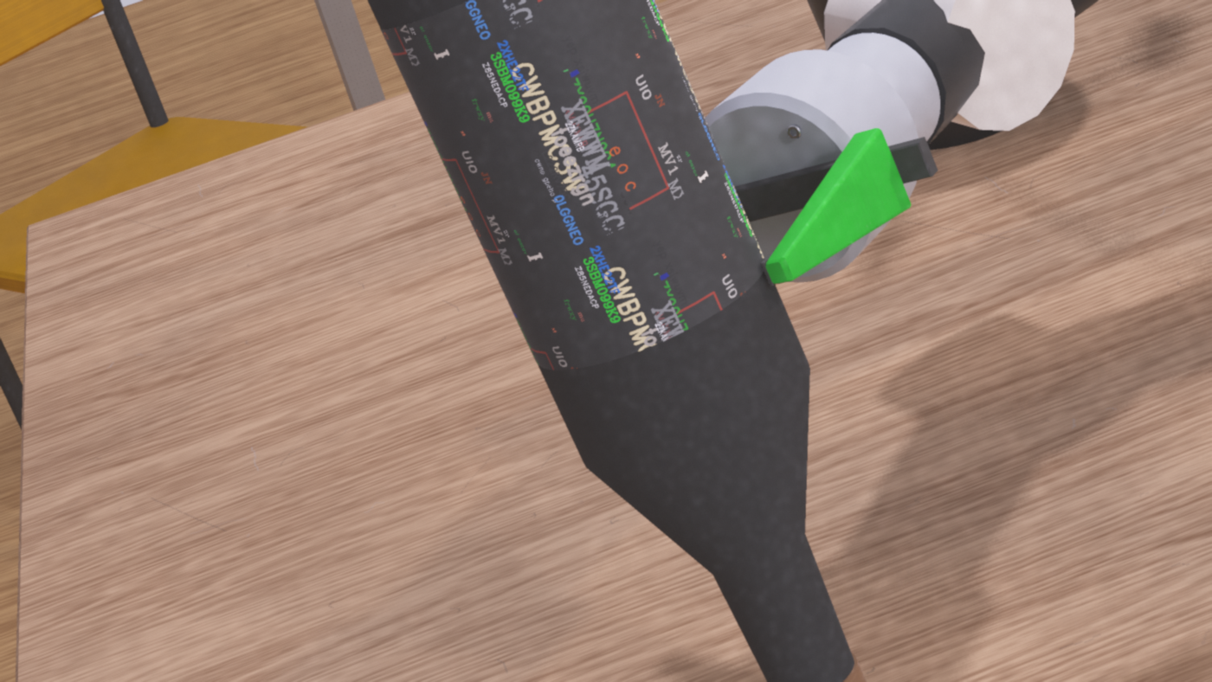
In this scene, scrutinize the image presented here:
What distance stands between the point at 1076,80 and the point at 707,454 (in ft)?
1.785

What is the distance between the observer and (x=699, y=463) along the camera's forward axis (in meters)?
0.590

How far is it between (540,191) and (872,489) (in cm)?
26.4

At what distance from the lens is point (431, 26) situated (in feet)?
1.828

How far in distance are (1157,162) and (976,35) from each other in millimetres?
225

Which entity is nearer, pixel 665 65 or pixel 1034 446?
pixel 665 65

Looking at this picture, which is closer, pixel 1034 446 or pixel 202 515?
pixel 1034 446

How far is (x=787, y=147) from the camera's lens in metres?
0.671

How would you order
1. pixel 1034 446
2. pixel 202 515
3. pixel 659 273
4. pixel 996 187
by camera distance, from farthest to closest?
pixel 996 187 → pixel 202 515 → pixel 1034 446 → pixel 659 273

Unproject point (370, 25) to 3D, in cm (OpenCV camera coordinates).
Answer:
(-54.2, -72.7, 466.5)

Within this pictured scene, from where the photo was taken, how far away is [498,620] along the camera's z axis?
0.770 meters

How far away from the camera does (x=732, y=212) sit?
59.1 centimetres

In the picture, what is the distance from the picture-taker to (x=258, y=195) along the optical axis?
123.8 centimetres

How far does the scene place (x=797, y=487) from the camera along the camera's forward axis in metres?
0.616

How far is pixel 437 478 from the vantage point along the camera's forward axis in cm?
87.7

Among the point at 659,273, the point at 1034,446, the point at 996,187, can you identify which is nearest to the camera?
the point at 659,273

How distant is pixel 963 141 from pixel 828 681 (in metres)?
0.456

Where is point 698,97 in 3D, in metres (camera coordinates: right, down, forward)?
(0.054, -0.142, 1.182)

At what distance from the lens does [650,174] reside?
0.569 metres

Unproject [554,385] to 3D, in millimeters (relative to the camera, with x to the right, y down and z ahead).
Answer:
(-15, 13, 603)

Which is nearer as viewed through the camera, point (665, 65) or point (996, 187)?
point (665, 65)

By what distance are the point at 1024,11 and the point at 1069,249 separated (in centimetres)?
16.1

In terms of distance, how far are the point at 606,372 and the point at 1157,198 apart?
427mm
